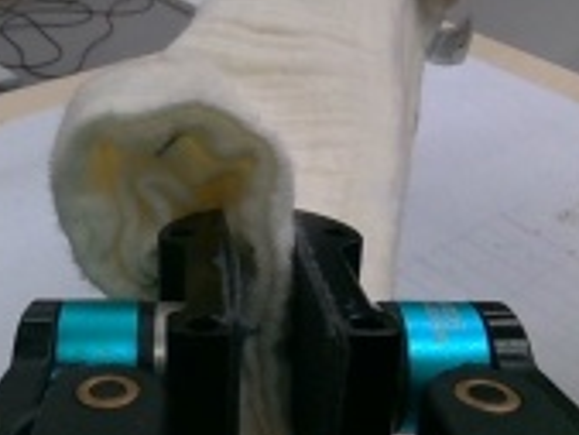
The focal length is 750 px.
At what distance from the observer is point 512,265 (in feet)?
1.46

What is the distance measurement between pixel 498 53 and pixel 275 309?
2.189 feet

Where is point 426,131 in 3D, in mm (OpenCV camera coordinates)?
(97, -62, 563)

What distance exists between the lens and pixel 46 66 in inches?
79.55

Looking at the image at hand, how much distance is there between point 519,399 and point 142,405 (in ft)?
0.12

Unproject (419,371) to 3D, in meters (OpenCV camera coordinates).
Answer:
(0.014, 0.017, 0.082)

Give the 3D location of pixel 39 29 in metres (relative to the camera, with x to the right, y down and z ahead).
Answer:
(-0.767, -0.579, 2.210)

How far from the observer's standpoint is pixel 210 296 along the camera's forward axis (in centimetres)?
8.6

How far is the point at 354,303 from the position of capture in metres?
0.09

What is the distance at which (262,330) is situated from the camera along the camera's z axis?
3.95 inches

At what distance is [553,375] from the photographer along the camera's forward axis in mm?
374

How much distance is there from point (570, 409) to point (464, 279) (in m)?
0.35

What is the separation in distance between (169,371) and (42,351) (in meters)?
0.01

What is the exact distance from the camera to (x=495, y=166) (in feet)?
1.76

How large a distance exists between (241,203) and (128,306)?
33 millimetres

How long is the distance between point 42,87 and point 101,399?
1.758ft

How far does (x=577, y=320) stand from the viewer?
41.2cm

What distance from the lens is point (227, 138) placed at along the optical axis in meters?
0.11
